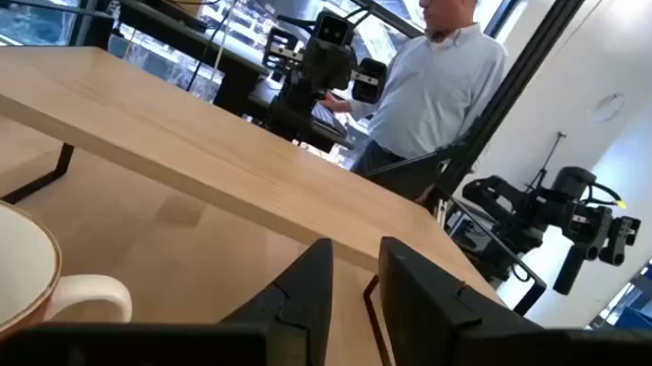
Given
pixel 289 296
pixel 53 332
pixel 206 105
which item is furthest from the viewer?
pixel 206 105

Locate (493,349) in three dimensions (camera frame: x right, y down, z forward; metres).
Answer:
(0.022, 0.022, 0.047)

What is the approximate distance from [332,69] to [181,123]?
27.9 cm

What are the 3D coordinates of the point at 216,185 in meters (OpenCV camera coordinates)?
(-0.067, 0.001, 0.224)

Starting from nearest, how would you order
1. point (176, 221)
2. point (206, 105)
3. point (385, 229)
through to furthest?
point (385, 229)
point (206, 105)
point (176, 221)

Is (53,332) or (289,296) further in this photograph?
(289,296)

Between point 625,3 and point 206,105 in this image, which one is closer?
point 206,105

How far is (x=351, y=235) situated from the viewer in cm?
25.5

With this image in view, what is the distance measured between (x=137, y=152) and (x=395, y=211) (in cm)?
24.5

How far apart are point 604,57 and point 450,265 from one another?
3.716 metres

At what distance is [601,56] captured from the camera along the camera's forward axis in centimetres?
306.3

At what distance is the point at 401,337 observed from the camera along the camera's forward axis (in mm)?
81

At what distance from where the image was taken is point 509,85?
69.6 cm

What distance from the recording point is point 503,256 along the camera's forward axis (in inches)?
32.97

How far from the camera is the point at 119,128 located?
8.86 inches

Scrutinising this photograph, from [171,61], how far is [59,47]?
2.691ft

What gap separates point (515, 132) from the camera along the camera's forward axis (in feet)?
10.789

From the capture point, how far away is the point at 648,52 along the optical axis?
9.926ft

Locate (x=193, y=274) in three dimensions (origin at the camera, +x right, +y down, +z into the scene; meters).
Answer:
(-0.133, 0.091, 0.360)

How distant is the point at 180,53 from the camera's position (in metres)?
1.047

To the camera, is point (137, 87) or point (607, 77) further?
point (607, 77)

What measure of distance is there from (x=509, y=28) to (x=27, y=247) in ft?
12.825

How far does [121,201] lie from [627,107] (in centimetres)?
399.2
